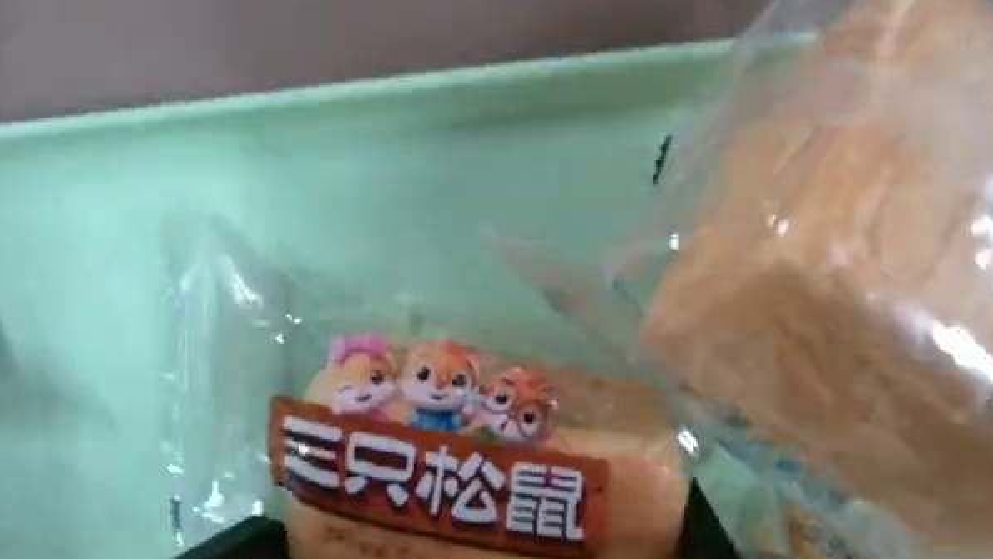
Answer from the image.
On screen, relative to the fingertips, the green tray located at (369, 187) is higher.
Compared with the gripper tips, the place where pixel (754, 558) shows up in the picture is lower.
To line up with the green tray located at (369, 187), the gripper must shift left.
